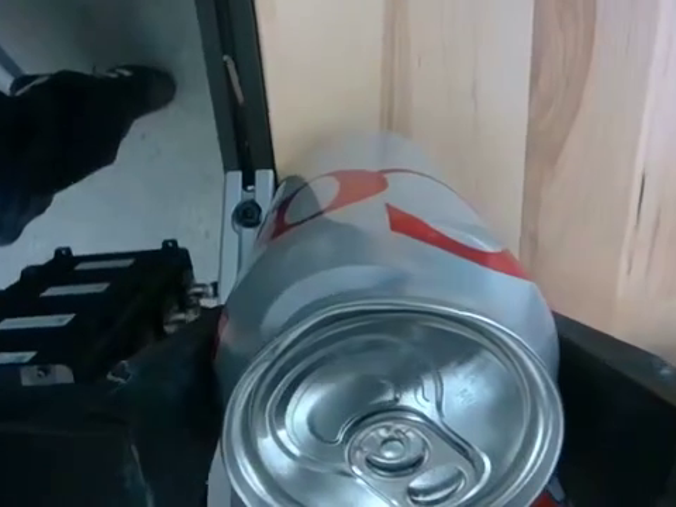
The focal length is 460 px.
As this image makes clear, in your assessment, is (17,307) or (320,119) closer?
(320,119)

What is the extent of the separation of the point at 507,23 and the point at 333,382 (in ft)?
0.478

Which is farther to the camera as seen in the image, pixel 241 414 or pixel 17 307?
pixel 17 307

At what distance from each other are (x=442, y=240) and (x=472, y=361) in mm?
21

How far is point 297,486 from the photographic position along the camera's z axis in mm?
79

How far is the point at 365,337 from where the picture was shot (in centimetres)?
7.1

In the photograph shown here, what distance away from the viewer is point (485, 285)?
0.244 ft

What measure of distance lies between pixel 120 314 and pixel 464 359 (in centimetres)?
25.9

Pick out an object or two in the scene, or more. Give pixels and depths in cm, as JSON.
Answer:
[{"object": "silver soda can", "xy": [386, 379], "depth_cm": 7.4}]

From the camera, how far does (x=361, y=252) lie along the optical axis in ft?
0.246

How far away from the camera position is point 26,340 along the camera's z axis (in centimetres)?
26.1

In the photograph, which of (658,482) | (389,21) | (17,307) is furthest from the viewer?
(17,307)

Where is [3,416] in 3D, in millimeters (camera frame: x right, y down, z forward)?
(-160, 78, 218)

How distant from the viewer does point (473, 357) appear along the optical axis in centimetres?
7.2

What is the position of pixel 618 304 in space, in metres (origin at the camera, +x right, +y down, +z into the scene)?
(0.124, 0.023, 0.199)

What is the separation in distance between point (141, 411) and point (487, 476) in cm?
5.8

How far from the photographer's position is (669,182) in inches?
7.01

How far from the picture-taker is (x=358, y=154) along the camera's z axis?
0.160 metres
